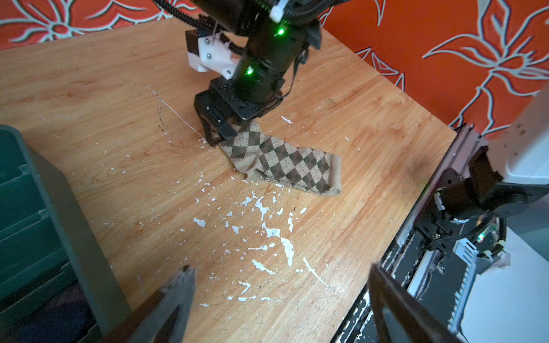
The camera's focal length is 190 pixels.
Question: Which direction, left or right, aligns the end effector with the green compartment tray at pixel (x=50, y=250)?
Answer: Left.

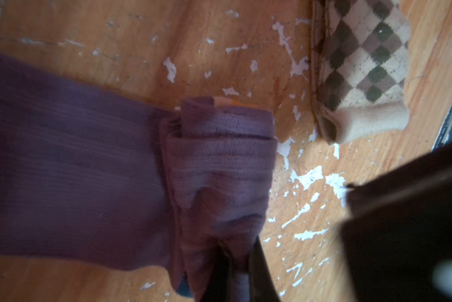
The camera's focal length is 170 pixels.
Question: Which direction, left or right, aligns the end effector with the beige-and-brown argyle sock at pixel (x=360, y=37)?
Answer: Right.

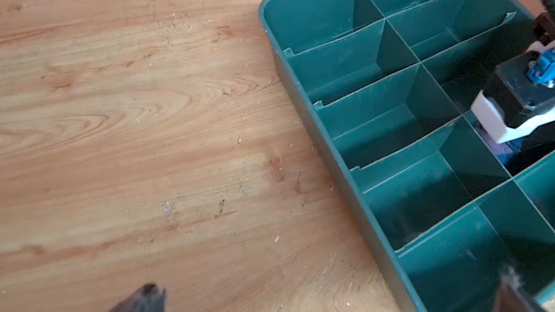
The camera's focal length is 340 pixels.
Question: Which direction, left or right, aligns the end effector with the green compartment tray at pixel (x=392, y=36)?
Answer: Right.

